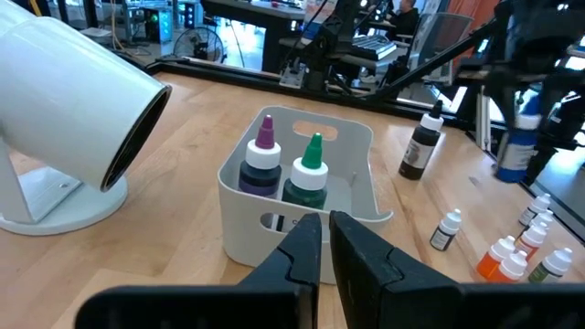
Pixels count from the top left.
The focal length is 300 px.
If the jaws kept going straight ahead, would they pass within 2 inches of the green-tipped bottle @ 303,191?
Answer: Yes
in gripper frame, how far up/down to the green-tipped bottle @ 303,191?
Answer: Down by 1.5 inches
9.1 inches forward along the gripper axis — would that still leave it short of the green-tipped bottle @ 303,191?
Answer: No
